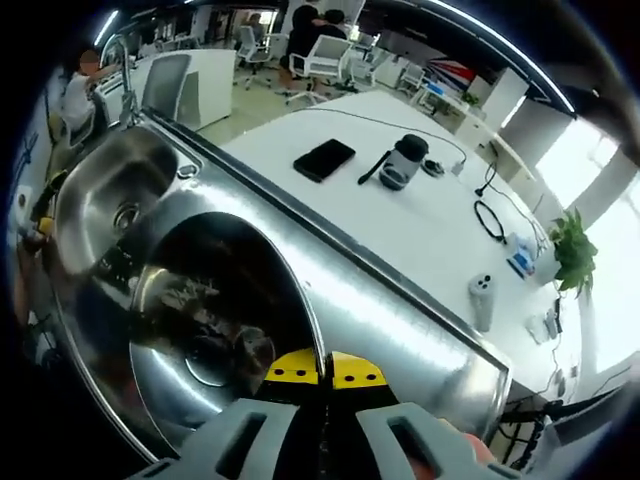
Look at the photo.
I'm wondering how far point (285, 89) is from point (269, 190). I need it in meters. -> around 2.840 meters
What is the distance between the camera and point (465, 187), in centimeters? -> around 62.7 centimeters
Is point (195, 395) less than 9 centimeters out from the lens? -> no
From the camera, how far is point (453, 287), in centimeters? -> around 37.5 centimeters
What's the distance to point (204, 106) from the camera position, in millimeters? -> around 1325 millimeters
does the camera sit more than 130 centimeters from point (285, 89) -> yes
